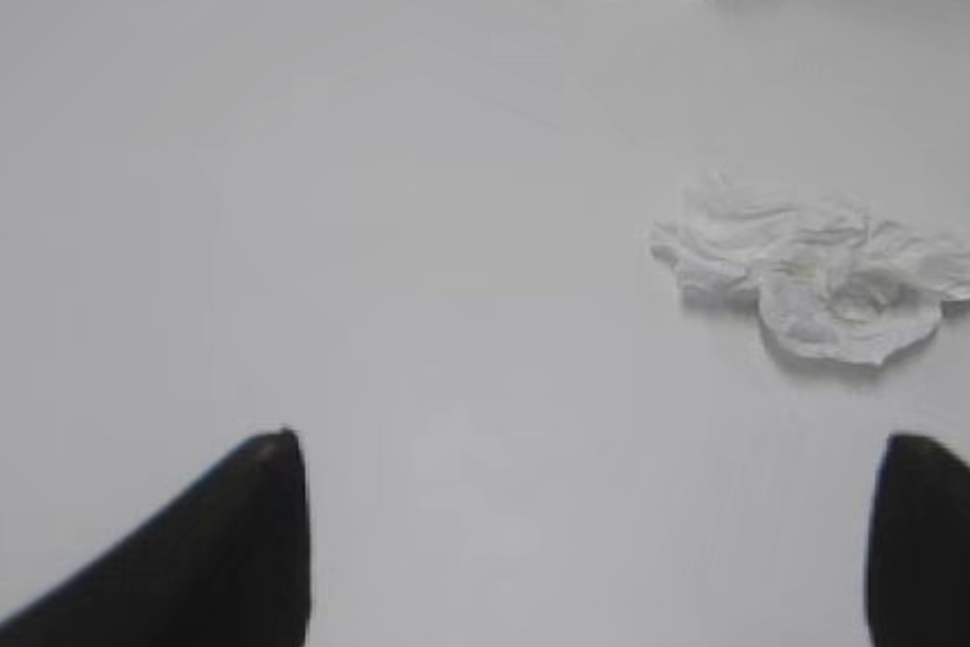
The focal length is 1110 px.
Please estimate the real-world length of the paper near (846,283), taking its longest visible dimension.
A. 0.10 m
B. 0.15 m
C. 0.07 m
-> A. 0.10 m
Before I pick it up, is the paper near (846,283) wider than 0.09 m?
A. Yes
B. No
-> B. No
